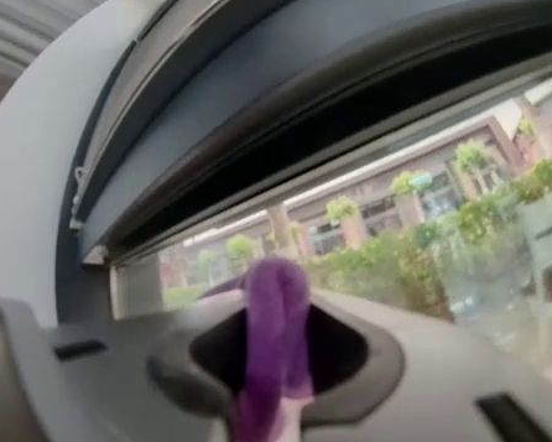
viewer distance to the point at x=214, y=349:
7.0 centimeters
viewer distance to the point at x=311, y=99:
6.6 centimeters
viewer distance to the point at x=123, y=282:
30.9 centimeters
viewer distance to the point at x=423, y=123:
7.9 centimeters
